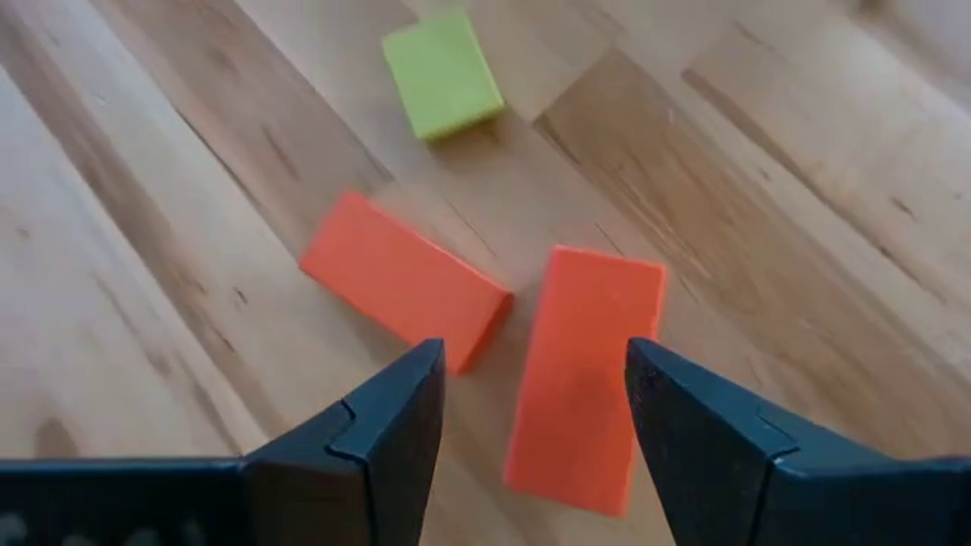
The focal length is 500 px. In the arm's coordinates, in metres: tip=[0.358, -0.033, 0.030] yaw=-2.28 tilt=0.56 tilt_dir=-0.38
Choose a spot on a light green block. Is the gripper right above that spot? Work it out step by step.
Light green block: pixel (443, 73)
Spot straight below the gripper: (547, 359)
Gap right in the image: about -0.031 m
Gap up in the image: about 0.085 m
Image right, in the arm's axes = (cos(yaw), sin(yaw)) = (cos(-2.28), sin(-2.28)) = (-0.651, -0.759)
Image up, in the arm's axes = (-sin(yaw), cos(yaw)) = (0.759, -0.651)
Move = gap right * image right + gap up * image up = -0.031 * (-0.651, -0.759) + 0.085 * (0.759, -0.651) = (0.085, -0.032) m
New position = tip + move = (0.358, -0.033) + (0.085, -0.032) = (0.443, -0.065) m
Distance to move = sqrt(0.085^2 + (-0.032)^2) = 0.091 m
Lined up (within 0.02 m)? 0.091 >= 0.02, so no
